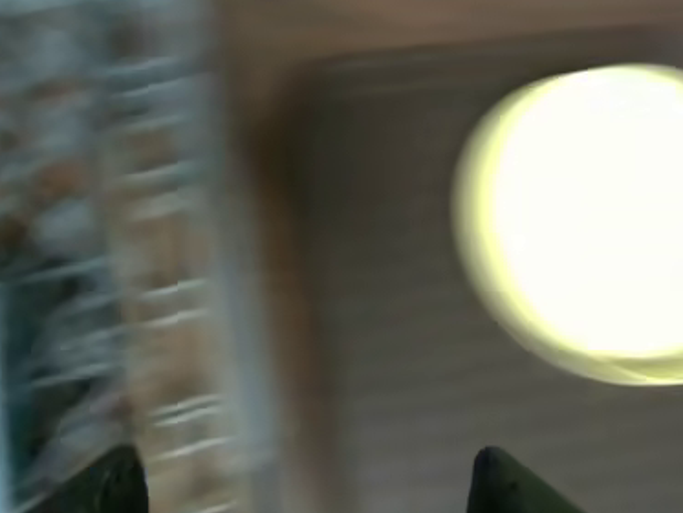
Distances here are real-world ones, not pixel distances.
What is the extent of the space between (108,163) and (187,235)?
6.0cm

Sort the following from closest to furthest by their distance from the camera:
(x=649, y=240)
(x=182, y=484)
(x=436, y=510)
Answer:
1. (x=182, y=484)
2. (x=436, y=510)
3. (x=649, y=240)

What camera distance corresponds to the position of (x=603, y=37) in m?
0.395

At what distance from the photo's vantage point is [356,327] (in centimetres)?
32.9

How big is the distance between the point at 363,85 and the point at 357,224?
88 millimetres

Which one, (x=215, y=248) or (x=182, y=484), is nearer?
(x=182, y=484)

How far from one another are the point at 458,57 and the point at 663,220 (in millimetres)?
156

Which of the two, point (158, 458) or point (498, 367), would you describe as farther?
point (498, 367)

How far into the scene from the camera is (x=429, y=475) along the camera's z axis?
315 millimetres

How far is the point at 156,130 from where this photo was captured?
33.0 centimetres

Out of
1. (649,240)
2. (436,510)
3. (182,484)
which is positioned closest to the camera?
(182,484)

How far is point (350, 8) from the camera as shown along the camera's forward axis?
381 mm

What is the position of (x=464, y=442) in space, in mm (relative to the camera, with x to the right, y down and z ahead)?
(65, 100, 321)

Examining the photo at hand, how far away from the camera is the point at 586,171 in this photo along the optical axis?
0.365 meters

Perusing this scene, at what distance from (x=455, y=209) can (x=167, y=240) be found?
165 mm

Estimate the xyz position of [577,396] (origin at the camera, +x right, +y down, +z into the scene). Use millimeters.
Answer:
(129, 77, 335)

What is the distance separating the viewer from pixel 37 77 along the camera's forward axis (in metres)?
0.327

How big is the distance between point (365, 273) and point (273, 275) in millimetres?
51

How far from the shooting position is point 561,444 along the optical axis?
32.7 cm

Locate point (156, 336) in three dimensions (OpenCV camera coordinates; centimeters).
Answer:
(-9.6, 4.1, 30.2)

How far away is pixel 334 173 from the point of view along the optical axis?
0.350m

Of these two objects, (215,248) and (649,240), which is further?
(649,240)

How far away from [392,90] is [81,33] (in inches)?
7.33
